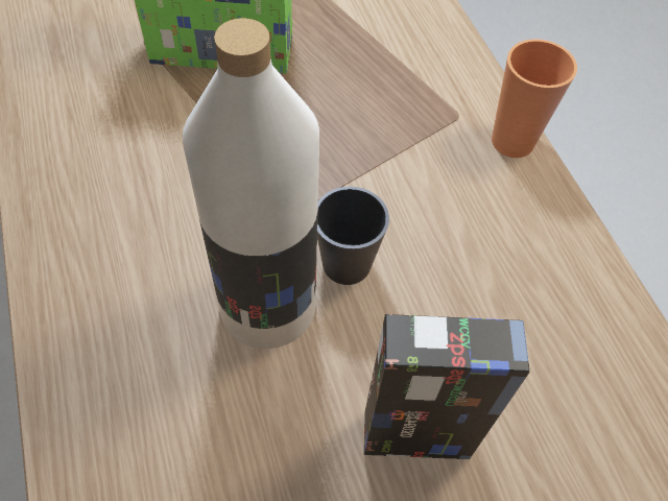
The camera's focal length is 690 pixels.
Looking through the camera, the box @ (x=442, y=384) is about 0.438 metres away.
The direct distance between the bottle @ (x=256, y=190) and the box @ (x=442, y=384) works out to 0.168 metres.
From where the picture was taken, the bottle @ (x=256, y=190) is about 0.426 metres away.
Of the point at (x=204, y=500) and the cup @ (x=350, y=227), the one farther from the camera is the cup @ (x=350, y=227).
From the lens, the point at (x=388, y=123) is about 0.768 metres away.
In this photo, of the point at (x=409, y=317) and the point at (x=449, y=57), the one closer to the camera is the point at (x=409, y=317).
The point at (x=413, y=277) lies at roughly 0.664 metres from the camera.
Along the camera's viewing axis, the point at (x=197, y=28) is 0.758 metres out.
